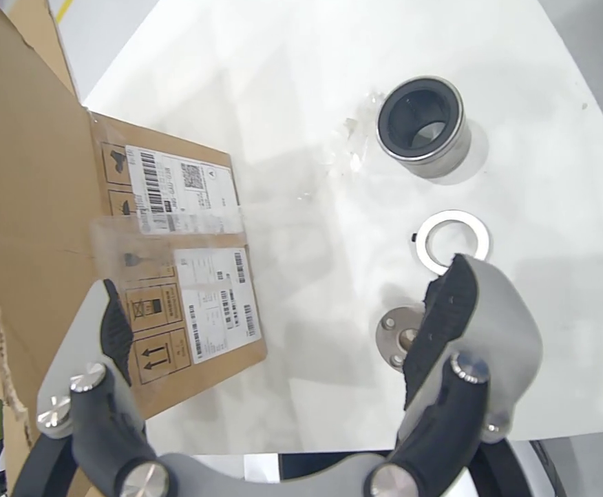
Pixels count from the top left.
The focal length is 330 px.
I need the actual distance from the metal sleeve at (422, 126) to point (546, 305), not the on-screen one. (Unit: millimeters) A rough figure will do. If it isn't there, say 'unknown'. 158
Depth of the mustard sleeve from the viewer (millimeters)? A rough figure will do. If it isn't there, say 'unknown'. unknown
